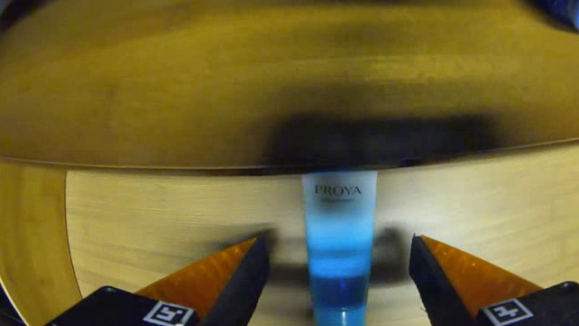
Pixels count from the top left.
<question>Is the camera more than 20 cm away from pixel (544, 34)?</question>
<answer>No</answer>
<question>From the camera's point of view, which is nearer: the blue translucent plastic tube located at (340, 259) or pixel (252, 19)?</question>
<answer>Pretty sure it's pixel (252, 19).</answer>
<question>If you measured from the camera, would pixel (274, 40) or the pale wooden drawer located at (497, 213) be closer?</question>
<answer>Pixel (274, 40) is in front.</answer>
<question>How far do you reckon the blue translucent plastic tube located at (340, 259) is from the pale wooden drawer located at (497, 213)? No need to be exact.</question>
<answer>It comes to 12 cm.</answer>
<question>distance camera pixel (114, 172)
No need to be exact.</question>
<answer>I'd estimate 22 cm.</answer>
